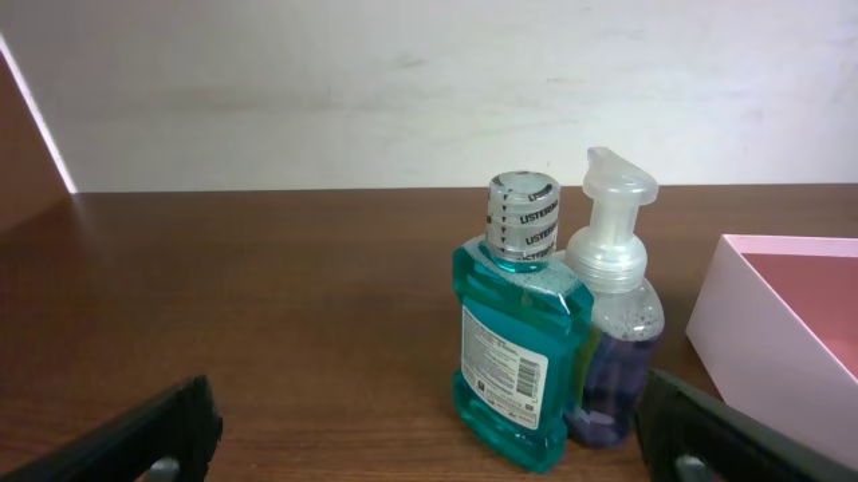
How far ahead along the tool axis is the teal mouthwash bottle at (526, 299) from the TCP?
(A) 0.096m
(B) 0.158m
(C) 0.035m
(D) 0.058m
A

If the gripper were to line up with the teal mouthwash bottle at (526, 299), would it shift left or right?
(A) right
(B) left
A

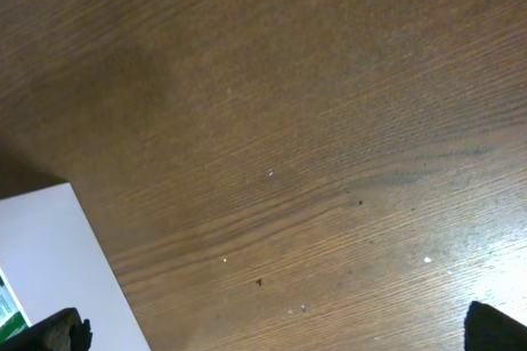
How far ahead along the tool axis is the box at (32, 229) from the TCP?
(A) 0.068m
(B) 0.129m
B

If the gripper were to line up with the box, would it shift left or right?
(A) right
(B) left
B

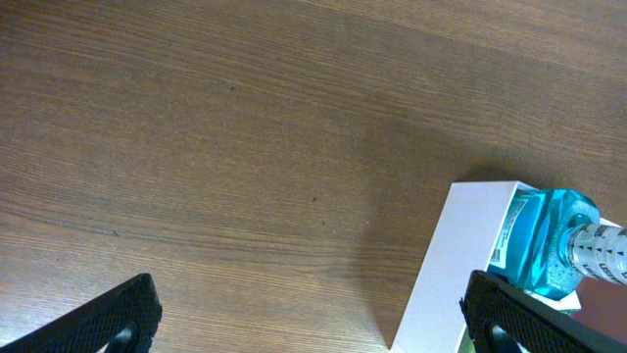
How far ahead along the tool axis is the box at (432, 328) from the TCP?
(A) 0.494m
(B) 0.248m
(C) 0.125m
(D) 0.063m
C

If the gripper were to line up with the box, would it shift left or right?
(A) right
(B) left
A

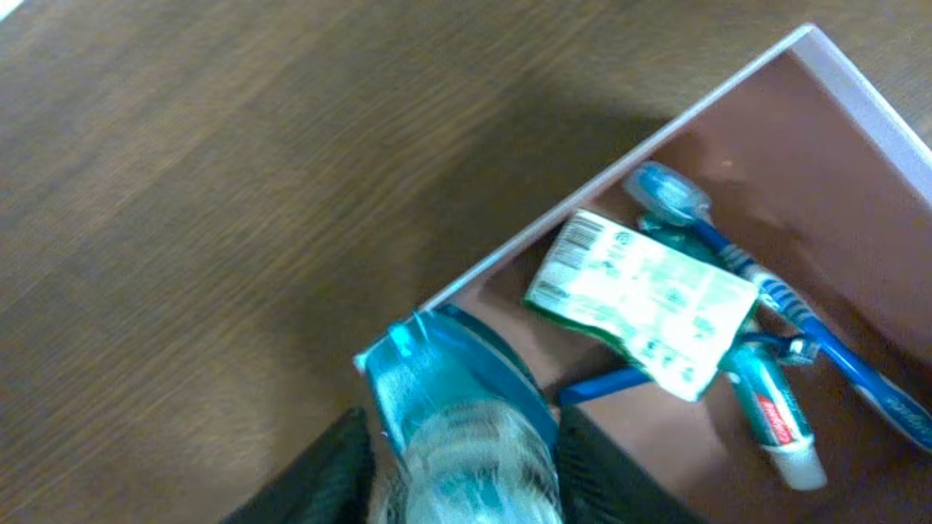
How far ahead along the tool axis is the toothbrush at (658, 187) from the TCP?
(A) 0.142m
(B) 0.092m
A

If the gripper were to line up with the toothbrush at (658, 187), would it shift left or right?
(A) right
(B) left
A

